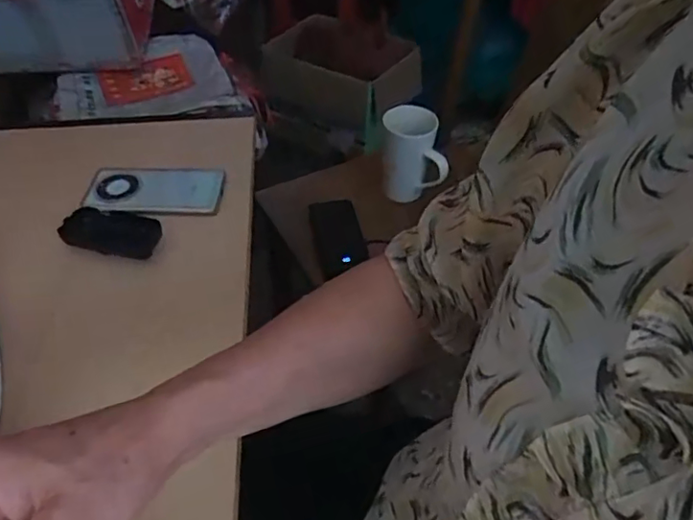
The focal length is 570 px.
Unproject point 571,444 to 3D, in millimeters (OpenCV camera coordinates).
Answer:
(87, 71, 226)

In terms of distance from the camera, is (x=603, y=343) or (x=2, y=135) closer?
(x=603, y=343)

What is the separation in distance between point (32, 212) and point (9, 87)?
0.562 meters

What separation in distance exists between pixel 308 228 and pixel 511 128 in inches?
22.88

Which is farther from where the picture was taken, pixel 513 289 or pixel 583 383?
pixel 513 289

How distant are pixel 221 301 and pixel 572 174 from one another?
0.463 meters

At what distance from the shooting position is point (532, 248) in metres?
0.277

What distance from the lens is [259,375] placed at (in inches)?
12.47

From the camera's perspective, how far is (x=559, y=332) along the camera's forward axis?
0.829 feet

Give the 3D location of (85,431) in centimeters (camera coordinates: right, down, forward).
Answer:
(-12.0, 7.9, 25.5)

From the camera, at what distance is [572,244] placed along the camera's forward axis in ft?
0.850

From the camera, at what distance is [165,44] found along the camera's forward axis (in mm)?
1283

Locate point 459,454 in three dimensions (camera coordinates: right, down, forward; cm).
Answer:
(5.6, 9.6, 28.7)

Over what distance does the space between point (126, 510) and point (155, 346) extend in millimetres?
386

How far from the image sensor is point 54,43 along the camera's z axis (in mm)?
1070

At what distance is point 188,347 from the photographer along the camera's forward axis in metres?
0.630

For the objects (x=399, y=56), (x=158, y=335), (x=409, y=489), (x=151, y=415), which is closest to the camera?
(x=151, y=415)

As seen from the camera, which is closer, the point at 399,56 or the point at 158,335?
the point at 158,335

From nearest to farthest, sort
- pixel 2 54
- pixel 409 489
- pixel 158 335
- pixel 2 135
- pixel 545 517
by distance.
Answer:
1. pixel 545 517
2. pixel 409 489
3. pixel 158 335
4. pixel 2 135
5. pixel 2 54

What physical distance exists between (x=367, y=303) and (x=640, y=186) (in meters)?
0.189

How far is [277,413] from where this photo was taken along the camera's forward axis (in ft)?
1.136

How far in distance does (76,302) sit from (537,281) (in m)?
0.497

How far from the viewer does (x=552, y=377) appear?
247 mm
